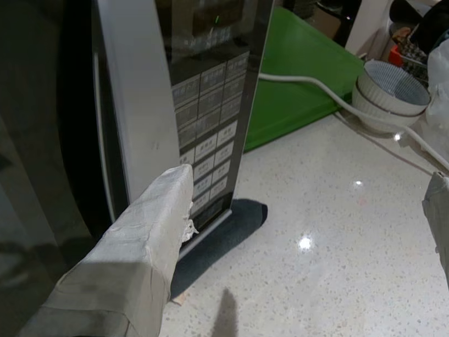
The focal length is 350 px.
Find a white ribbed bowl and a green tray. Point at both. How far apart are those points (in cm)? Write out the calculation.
White ribbed bowl: at (390, 87), depth ≈ 52.7 cm
Green tray: at (302, 54), depth ≈ 64.7 cm
Difference across the image ≈ 15.7 cm
Depth difference = 64.7 - 52.7 = 12.0 cm
Total distance = sqrt(difference across the image^2 + depth difference^2) = sqrt(15.7^2 + 12.0^2) = 19.8 cm
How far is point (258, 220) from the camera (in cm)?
38.3
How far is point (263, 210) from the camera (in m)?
0.40
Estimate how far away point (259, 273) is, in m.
0.36
